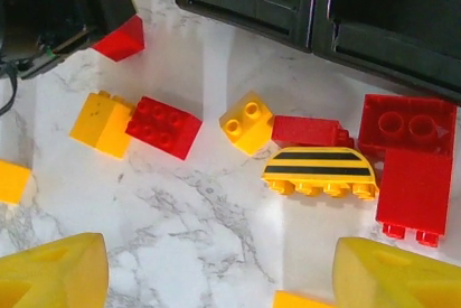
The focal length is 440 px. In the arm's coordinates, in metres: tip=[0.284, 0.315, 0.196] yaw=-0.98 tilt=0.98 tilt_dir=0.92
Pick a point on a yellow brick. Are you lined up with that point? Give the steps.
Yellow brick: at (247, 121)
Going straight down, the gripper lands at: (366, 294)
Offset right in the picture ≈ -0.053 m
Offset up in the picture ≈ 0.098 m
Picture right, in the arm's axes = (cos(yaw), sin(yaw)) = (cos(-0.98), sin(-0.98)) = (0.557, -0.830)
Picture up, in the arm's axes = (-sin(yaw), cos(yaw)) = (0.830, 0.557)
Move = offset right × picture right + offset up × picture up = -0.053 × (0.557, -0.830) + 0.098 × (0.830, 0.557) = (0.052, 0.099) m
Target = tip + move = (0.284, 0.315) + (0.052, 0.099) = (0.336, 0.414) m
Distance to move = √(0.052² + 0.099²) = 0.112 m
Lined up (within 0.02 m)? 0.112 ≥ 0.02, so no
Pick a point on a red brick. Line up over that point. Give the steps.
Red brick: at (161, 128)
Going straight down, the gripper lands at: (366, 294)
Offset right in the picture ≈ -0.122 m
Offset up in the picture ≈ 0.109 m
Picture right, in the arm's axes = (cos(yaw), sin(yaw)) = (cos(-0.98), sin(-0.98)) = (0.557, -0.830)
Picture up, in the arm's axes = (-sin(yaw), cos(yaw)) = (0.830, 0.557)
Move = offset right × picture right + offset up × picture up = -0.122 × (0.557, -0.830) + 0.109 × (0.830, 0.557) = (0.023, 0.162) m
Target = tip + move = (0.284, 0.315) + (0.023, 0.162) = (0.307, 0.477) m
Distance to move = √(0.023² + 0.162²) = 0.164 m
Lined up already (within 0.02 m)? 0.164 ≥ 0.02, so no
